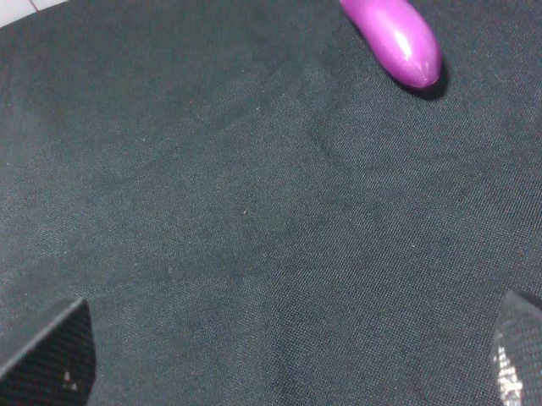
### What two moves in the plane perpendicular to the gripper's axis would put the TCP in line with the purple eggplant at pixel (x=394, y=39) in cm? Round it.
10 centimetres to the right, then 3 centimetres up.

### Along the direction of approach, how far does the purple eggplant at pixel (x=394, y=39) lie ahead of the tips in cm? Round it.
36 centimetres.

